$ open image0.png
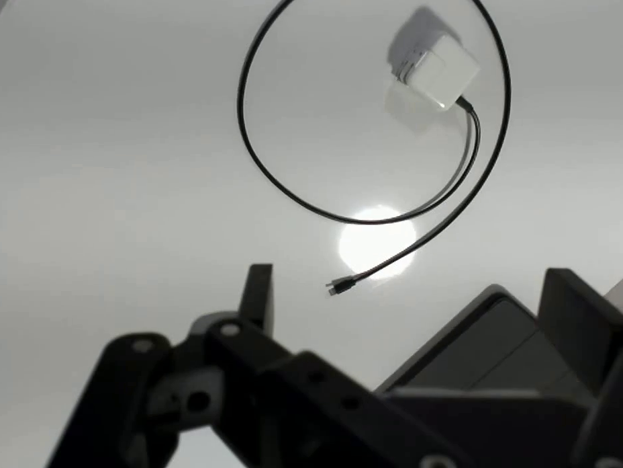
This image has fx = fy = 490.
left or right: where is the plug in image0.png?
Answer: Right.
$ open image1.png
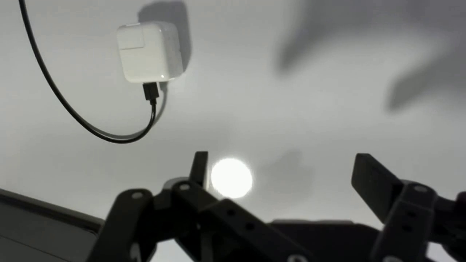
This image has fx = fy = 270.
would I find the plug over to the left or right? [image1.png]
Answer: Left.
